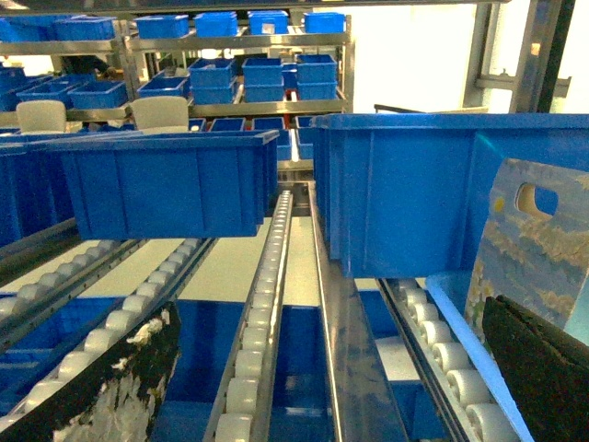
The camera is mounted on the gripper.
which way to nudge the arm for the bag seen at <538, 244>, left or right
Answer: Right.
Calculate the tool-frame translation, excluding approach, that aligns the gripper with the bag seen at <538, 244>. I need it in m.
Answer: Right by 0.142 meters and down by 0.057 meters.
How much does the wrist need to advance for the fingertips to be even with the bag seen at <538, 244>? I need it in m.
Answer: 0.119 meters.
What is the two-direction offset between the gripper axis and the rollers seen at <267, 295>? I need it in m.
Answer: Left by 0.048 meters and down by 0.218 meters.
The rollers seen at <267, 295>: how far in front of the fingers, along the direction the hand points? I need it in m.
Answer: 0.259 meters.
